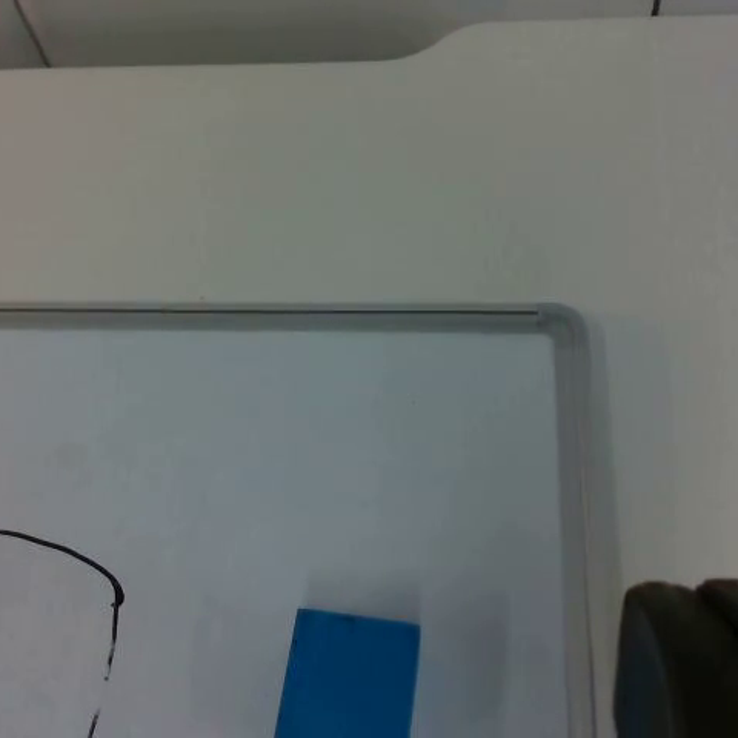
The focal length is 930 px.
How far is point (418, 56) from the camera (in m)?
0.582
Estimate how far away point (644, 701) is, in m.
0.109
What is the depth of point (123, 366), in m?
0.494
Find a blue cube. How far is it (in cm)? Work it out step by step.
Position in the image: (348, 674)
Endpoints: (286, 672), (415, 688)
Apparent size = sqrt((415 - 286)**2 + (688 - 672)**2) = 130 px
Physical size ~ 4.9 cm
Depth = focal length * physical size / apparent size = 930 * 4.9 / 130 = 35.1 cm
